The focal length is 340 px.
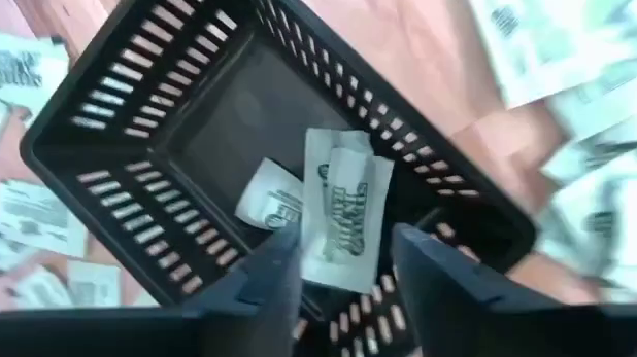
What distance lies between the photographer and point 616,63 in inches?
5.26

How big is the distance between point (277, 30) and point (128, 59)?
0.06 meters

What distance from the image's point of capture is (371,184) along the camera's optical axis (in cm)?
15.1

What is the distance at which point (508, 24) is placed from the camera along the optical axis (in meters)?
0.14

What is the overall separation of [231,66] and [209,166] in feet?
0.17

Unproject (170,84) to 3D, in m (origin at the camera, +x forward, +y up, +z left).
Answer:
(0.156, 0.044, 0.069)

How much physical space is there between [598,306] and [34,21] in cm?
26.0

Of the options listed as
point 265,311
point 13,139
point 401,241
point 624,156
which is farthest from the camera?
point 13,139

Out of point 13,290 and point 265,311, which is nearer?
point 265,311

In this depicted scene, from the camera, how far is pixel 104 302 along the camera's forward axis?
192 millimetres

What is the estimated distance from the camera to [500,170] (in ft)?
0.50

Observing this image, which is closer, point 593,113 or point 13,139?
point 593,113

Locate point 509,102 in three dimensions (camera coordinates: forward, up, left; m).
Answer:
(0.143, 0.033, -0.082)

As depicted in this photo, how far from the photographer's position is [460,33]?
0.490 feet

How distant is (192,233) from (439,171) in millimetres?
114

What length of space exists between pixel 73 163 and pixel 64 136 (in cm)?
1.1

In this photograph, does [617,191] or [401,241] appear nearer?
[401,241]

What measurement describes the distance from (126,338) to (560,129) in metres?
0.17

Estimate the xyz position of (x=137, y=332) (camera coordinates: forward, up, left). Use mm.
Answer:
(36, -17, 20)

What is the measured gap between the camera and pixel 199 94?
0.558 ft

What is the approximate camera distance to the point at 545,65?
0.453ft

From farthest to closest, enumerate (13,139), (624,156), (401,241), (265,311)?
(13,139) > (624,156) > (401,241) > (265,311)

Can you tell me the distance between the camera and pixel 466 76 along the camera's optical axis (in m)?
0.15
